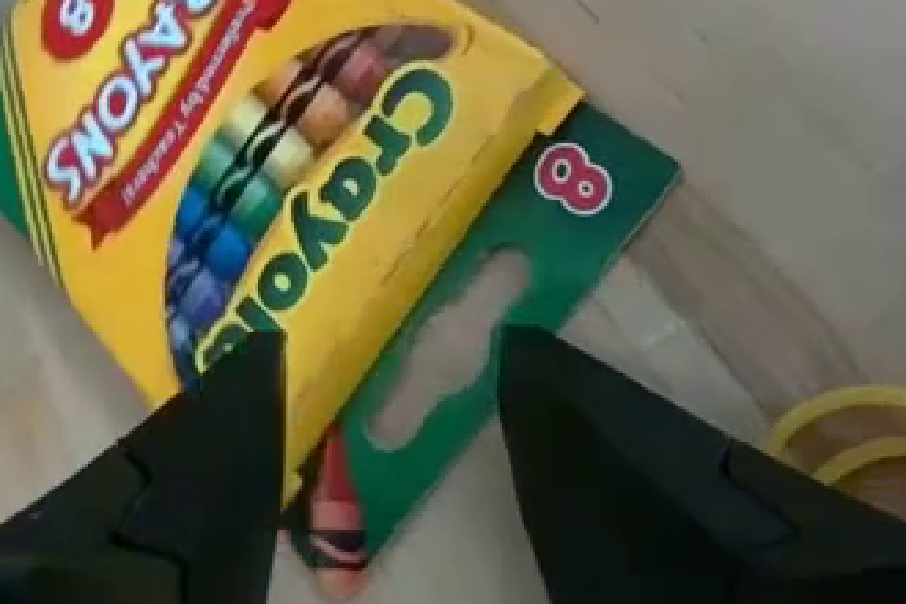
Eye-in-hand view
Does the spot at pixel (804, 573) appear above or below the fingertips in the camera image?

below

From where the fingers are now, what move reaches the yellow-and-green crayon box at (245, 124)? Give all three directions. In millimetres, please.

left 22, up 27, forward 22

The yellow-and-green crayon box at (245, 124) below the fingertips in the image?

no

